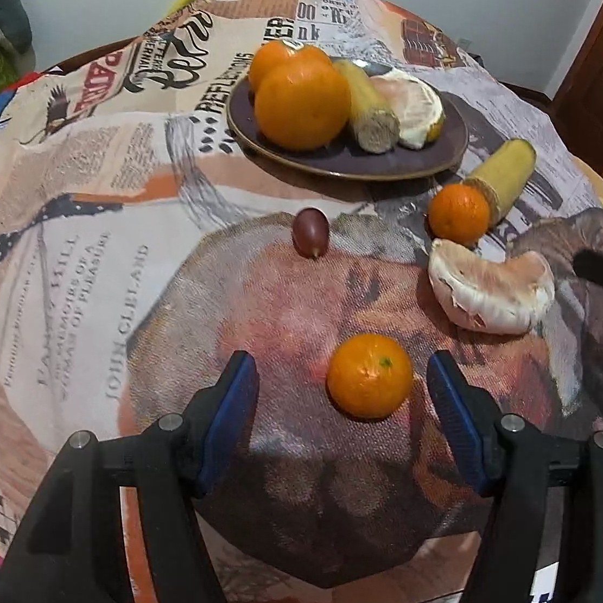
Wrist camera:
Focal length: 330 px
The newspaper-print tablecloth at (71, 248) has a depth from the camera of 14cm.
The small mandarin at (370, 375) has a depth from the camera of 11cm.
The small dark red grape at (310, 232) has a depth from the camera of 17cm.
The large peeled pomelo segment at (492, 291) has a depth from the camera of 14cm.
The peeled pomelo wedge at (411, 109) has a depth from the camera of 24cm.
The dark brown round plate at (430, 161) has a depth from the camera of 22cm.
